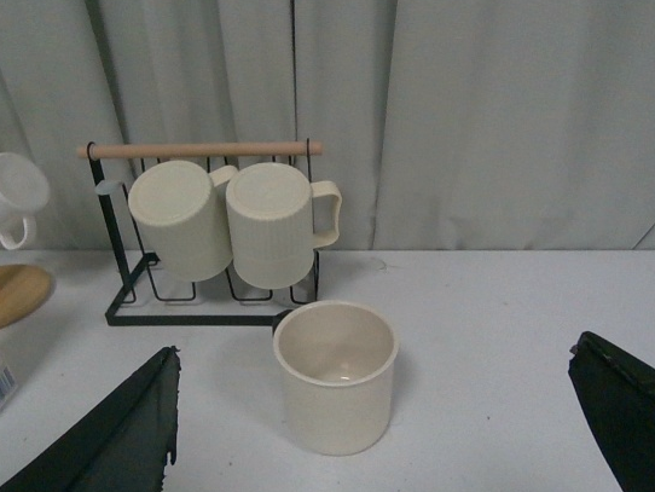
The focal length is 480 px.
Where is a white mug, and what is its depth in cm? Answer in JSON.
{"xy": [270, 196], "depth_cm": 41.7}
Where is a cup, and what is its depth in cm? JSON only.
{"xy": [336, 347], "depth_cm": 42.3}
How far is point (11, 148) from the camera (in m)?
0.554
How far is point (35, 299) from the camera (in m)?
0.545
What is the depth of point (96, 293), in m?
0.569
